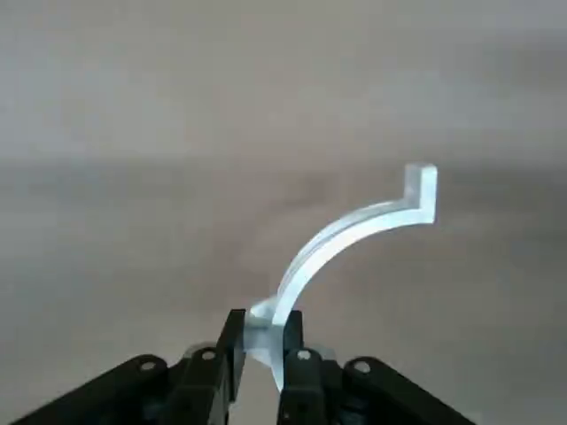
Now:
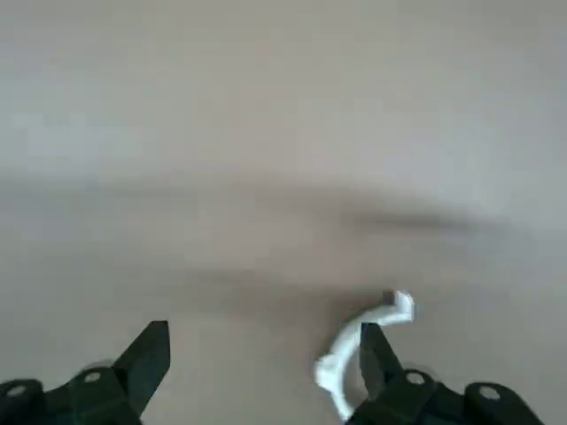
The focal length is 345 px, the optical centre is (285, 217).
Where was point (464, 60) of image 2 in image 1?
out of view
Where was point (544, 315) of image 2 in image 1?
out of view
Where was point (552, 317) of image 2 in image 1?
out of view
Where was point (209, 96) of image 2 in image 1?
out of view
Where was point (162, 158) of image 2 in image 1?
out of view
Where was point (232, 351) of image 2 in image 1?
[164, 240]
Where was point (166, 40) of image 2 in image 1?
out of view
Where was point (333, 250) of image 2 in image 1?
[288, 80]
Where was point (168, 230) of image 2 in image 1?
[47, 73]
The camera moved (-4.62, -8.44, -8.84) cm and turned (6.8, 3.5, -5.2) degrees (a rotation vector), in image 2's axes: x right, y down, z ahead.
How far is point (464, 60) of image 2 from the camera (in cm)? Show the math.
Same point in image 1: out of view, so can't triangulate
Depth ≈ 28.7 cm
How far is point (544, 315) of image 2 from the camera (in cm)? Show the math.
Same point in image 1: out of view, so can't triangulate
Depth ≈ 31.2 cm
